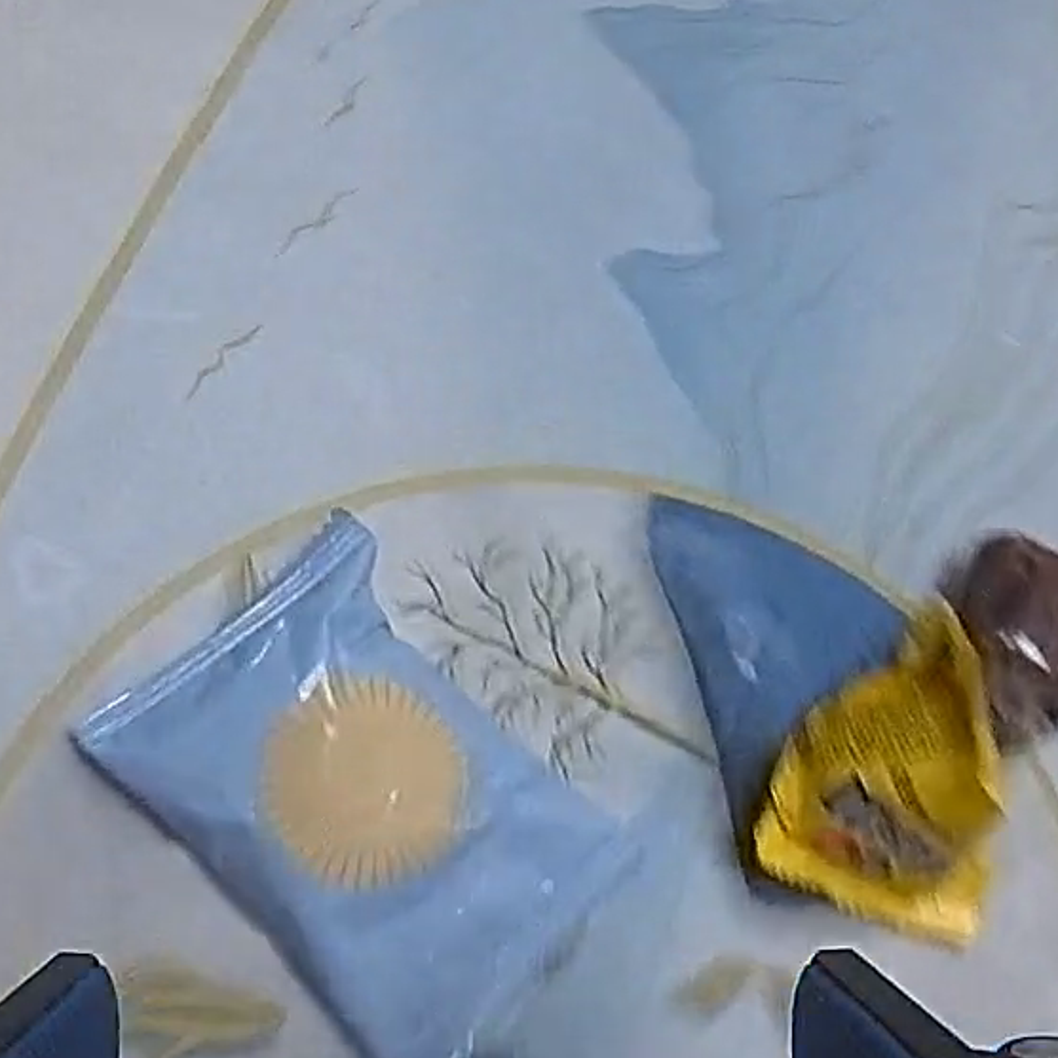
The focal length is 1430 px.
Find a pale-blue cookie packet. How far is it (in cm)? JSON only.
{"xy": [361, 810], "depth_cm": 23.6}
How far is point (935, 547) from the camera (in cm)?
29.7
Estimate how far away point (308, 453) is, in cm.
26.5
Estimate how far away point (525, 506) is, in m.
0.274
